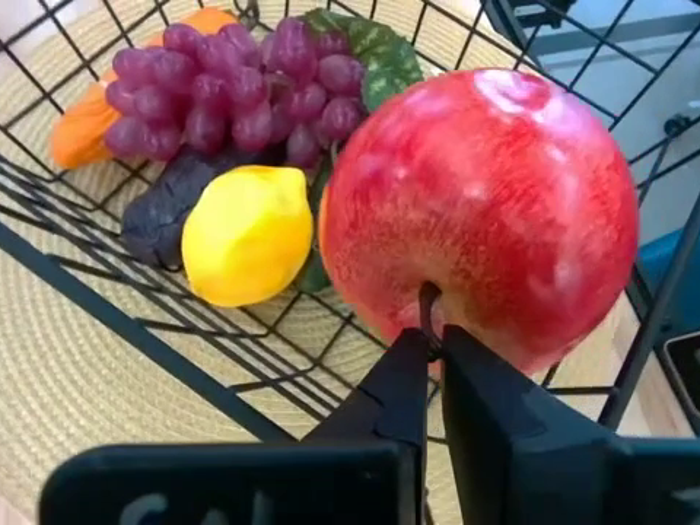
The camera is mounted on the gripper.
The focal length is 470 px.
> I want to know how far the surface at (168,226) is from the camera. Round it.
23 cm
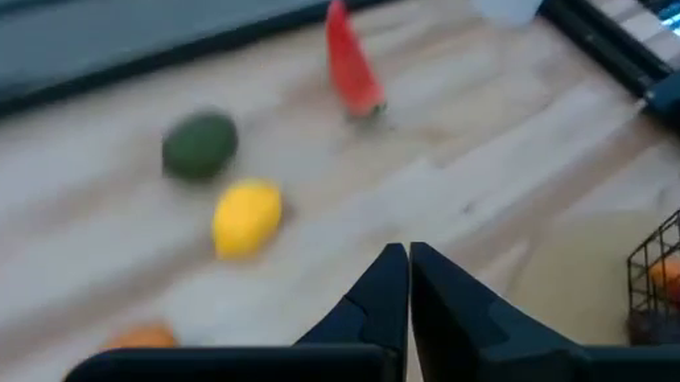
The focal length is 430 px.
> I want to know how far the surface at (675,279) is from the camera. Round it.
38 cm
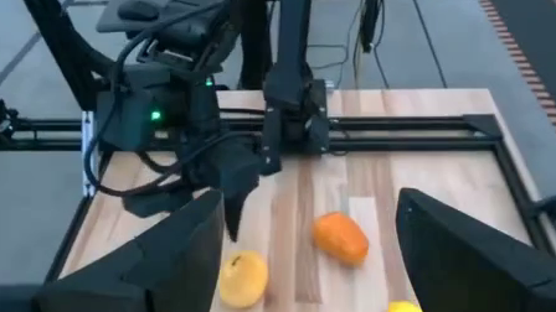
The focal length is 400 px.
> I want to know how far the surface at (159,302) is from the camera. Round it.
6 cm
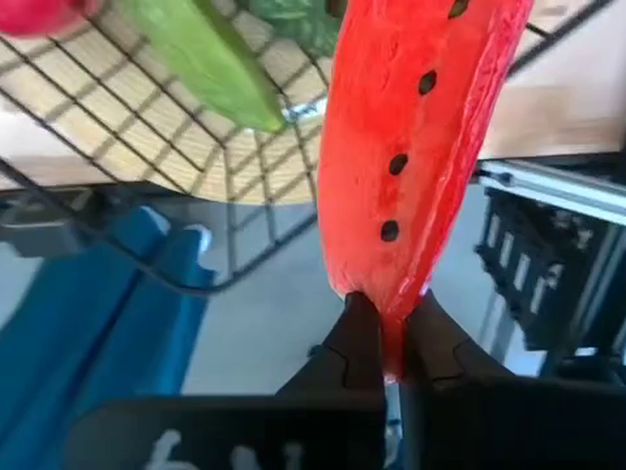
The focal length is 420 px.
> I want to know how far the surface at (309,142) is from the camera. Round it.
31 cm
